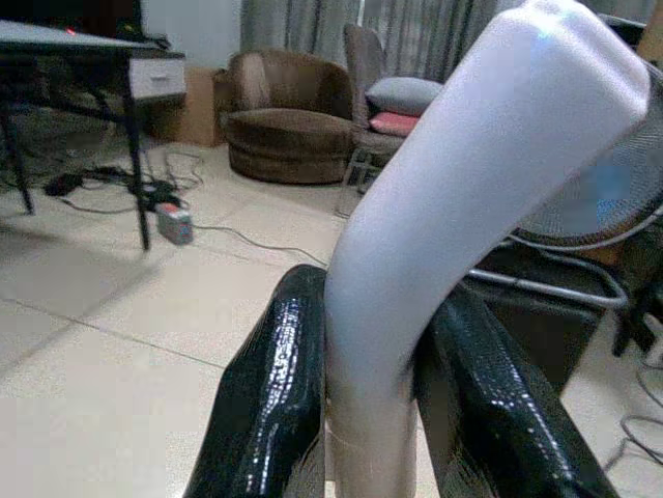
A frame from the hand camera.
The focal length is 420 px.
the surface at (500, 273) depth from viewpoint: 36 inches
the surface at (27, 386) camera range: 34 inches
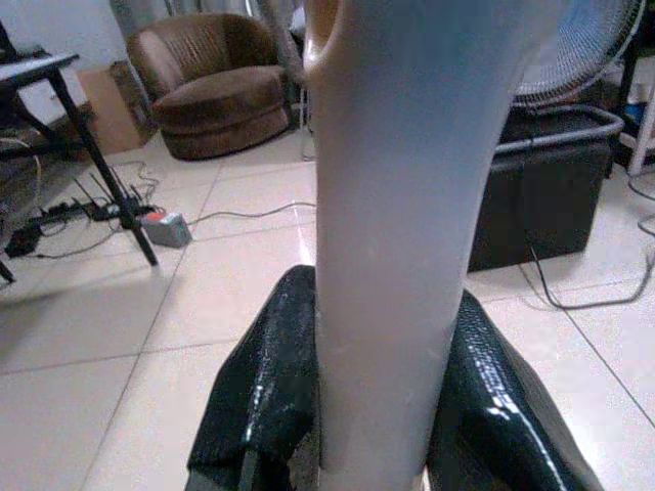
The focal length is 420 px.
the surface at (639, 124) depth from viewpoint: 51 inches
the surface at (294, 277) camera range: 3 inches
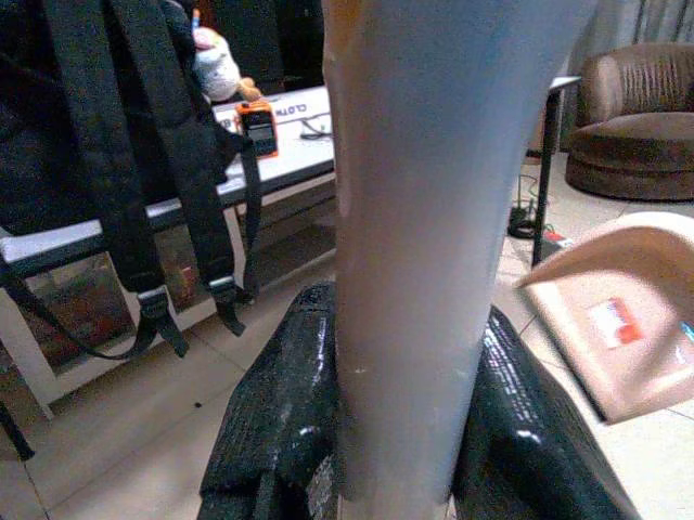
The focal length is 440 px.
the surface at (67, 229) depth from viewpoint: 19 inches
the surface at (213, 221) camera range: 18 inches
